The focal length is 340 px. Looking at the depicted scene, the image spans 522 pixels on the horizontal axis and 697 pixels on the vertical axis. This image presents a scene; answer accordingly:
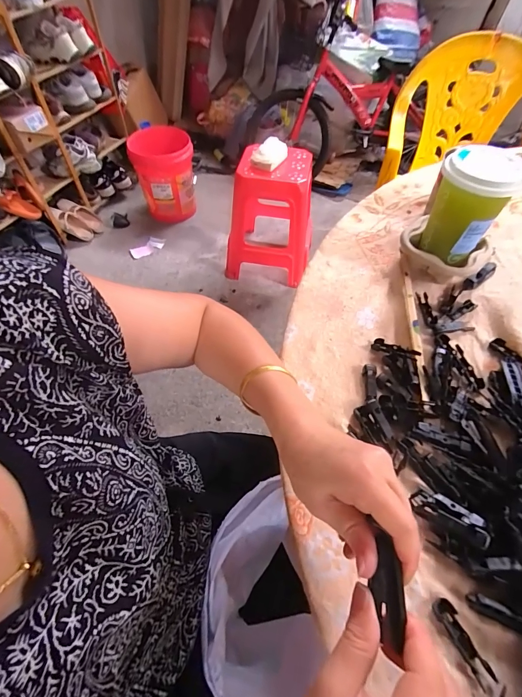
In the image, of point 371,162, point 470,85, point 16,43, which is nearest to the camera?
point 16,43

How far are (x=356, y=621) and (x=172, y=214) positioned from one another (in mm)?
1774

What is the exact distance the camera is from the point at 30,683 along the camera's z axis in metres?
0.197

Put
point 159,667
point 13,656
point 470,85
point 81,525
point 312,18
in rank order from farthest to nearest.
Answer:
point 312,18, point 470,85, point 159,667, point 81,525, point 13,656

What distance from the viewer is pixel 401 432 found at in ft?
1.143

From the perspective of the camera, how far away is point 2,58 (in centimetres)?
106.8

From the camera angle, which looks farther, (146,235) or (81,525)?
(146,235)

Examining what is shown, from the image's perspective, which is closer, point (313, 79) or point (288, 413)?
point (288, 413)

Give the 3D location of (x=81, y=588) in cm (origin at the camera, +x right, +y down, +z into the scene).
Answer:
(-13.0, 17.4, 24.3)

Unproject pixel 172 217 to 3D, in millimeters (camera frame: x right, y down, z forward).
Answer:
(-446, -662, 1692)

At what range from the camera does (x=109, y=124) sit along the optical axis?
1.662 m

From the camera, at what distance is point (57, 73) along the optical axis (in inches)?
51.69

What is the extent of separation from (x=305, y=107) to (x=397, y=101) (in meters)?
0.703

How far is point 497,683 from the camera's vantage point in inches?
9.54

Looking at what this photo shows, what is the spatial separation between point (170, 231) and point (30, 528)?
165.1 centimetres

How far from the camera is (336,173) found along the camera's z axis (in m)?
2.106

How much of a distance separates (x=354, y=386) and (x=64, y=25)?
5.459 feet

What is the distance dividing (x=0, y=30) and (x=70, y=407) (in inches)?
59.42

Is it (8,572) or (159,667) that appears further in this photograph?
(159,667)

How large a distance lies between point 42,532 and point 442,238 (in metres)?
0.510

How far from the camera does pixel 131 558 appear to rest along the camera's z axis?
270 mm

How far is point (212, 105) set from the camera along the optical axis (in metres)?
1.919

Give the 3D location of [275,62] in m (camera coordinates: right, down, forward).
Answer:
(0.072, -1.473, 1.733)
